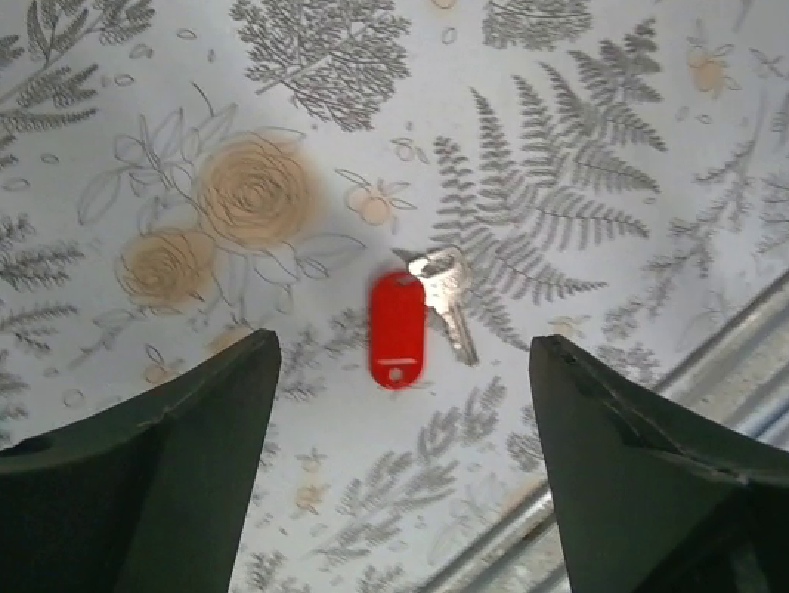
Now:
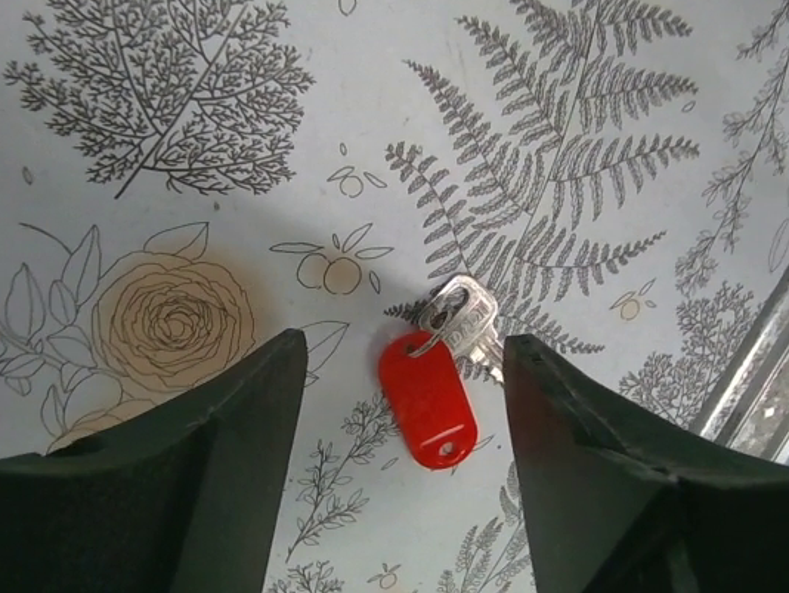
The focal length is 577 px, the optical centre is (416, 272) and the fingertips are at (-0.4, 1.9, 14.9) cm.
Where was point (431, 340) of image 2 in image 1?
[416, 284]
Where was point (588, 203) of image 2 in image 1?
[559, 237]
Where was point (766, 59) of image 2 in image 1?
[712, 192]
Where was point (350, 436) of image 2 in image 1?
[332, 332]
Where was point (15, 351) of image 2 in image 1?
[147, 163]
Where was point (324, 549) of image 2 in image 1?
[277, 413]
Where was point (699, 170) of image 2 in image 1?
[644, 249]
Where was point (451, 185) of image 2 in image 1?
[470, 181]
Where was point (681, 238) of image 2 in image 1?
[617, 294]
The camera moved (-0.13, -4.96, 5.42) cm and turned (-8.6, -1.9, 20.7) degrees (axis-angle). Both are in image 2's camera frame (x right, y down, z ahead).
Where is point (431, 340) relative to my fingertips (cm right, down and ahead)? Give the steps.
Same point in image 1: (416, 284)
Lens distortion: small
With the camera's turn undone = (416, 284) rotated by (8.6, 1.9, -20.7) degrees = (424, 195)
Disparity in y = 195 − 340 = -145 px
Pixels from centre = 195 − 272 = -77 px
Depth = (focal length × move down − pixels from centre × move ahead) / disparity = (577 × (-4.96) − (-77) × 5.42) / (-145) = (-2861.92 − (-417.34)) / (-145) = -2444.58 / (-145) = 16.9 cm
Right of the camera = (x − centre x) × depth / focal length = (431 − 416) × 16.9 / 577 = 0.4 cm
Down from the camera = (y − centre y) × depth / focal length = (340 − 272) × 16.9 / 577 = 2.0 cm
Offset = (right, down, depth) − fingertips = (0.4, 2.0, 16.9) − (-0.4, 1.9, 14.9) = (0.8, 0.1, 2.0) cm
If I closed now, would that point be between the fingertips? maybe
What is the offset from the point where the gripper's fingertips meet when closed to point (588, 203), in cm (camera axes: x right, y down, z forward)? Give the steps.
Same point in image 1: (559, 237)
Lens distortion: small
With the camera's turn undone = (559, 237) rotated by (8.6, 1.9, -20.7) degrees = (545, 96)
Disparity in y = 96 − 203 = -107 px
Pixels from centre = 96 − 272 = -176 px
Depth = (focal length × move down − pixels from centre × move ahead) / disparity = (577 × (-4.96) − (-176) × 5.42) / (-107) = (-2861.92 − (-953.92)) / (-107) = -1908 / (-107) = 17.8 cm
Right of the camera = (x − centre x) × depth / focal length = (588 − 416) × 17.8 / 577 = 5.3 cm
Down from the camera = (y − centre y) × depth / focal length = (203 − 272) × 17.8 / 577 = -2.1 cm
Offset = (right, down, depth) − fingertips = (5.3, -2.1, 17.8) − (-0.4, 1.9, 14.9) = (5.7, -4.0, 2.9) cm
If I closed now, would that point be between the fingertips? no
